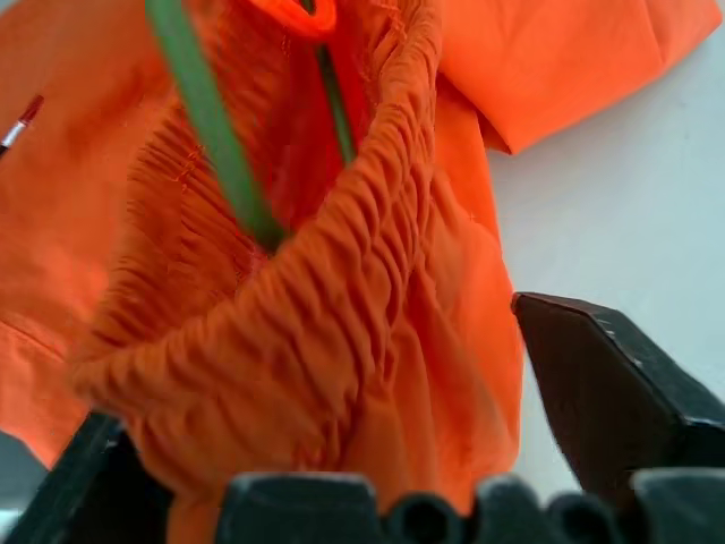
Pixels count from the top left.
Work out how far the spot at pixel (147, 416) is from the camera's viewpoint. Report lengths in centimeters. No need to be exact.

7

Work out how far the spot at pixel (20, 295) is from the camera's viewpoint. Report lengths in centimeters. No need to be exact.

17

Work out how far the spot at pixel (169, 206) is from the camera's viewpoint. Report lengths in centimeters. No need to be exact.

9

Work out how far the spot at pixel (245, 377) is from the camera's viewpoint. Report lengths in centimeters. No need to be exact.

7

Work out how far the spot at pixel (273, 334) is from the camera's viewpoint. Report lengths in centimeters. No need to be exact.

7

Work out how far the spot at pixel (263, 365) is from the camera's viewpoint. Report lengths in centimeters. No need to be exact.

7

